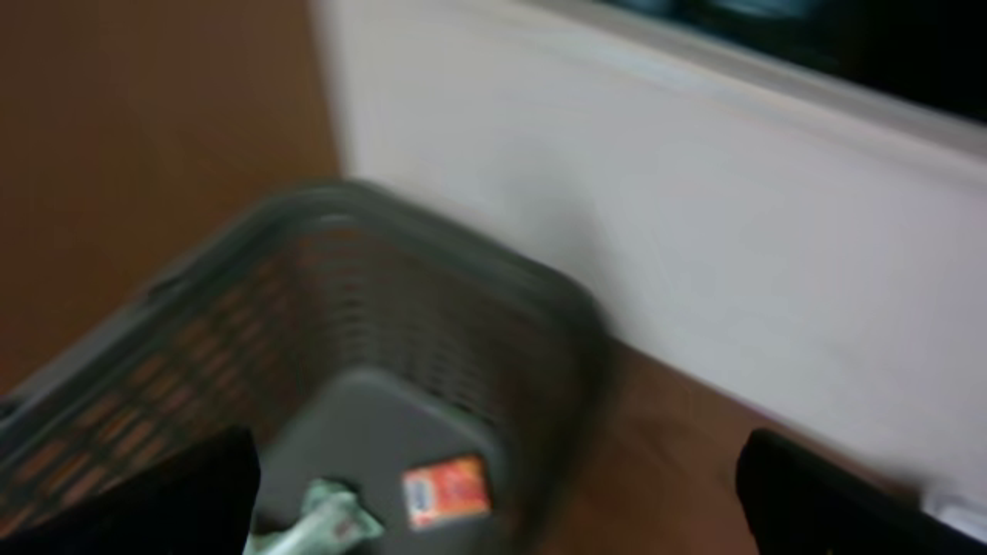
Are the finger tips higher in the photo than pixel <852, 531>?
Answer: Yes.
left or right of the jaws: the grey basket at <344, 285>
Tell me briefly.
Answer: Should be left.
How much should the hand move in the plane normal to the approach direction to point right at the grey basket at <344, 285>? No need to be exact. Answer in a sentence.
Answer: Move the gripper 144 mm left and 142 mm down.
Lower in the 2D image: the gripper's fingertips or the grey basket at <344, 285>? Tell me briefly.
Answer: The gripper's fingertips are lower in the 2D image.
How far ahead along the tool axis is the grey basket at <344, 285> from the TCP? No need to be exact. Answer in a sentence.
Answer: The grey basket at <344, 285> is 350 mm ahead.
